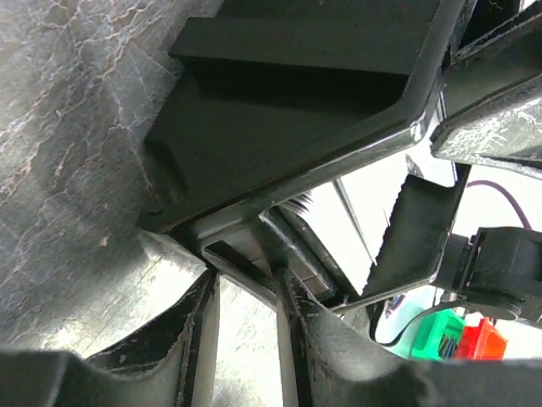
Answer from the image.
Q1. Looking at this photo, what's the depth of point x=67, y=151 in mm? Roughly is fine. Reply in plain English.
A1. Point x=67, y=151 is at a depth of 107 millimeters.

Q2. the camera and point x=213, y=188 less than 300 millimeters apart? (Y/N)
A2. Y

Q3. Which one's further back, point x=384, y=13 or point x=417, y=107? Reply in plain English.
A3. Of point x=384, y=13 and point x=417, y=107, the one with the larger depth is point x=384, y=13.

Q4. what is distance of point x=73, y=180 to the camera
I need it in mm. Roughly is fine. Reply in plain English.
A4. Point x=73, y=180 appears at a camera distance of 111 millimeters.

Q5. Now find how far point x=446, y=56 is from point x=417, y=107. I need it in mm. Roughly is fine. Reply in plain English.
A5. Going straight from point x=417, y=107 to point x=446, y=56 covers 22 millimeters.

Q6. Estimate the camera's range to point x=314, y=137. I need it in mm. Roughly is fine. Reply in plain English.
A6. Point x=314, y=137 has a depth from the camera of 104 millimeters.

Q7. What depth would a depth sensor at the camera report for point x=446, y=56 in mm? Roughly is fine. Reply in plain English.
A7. Point x=446, y=56 has a depth from the camera of 98 millimeters.

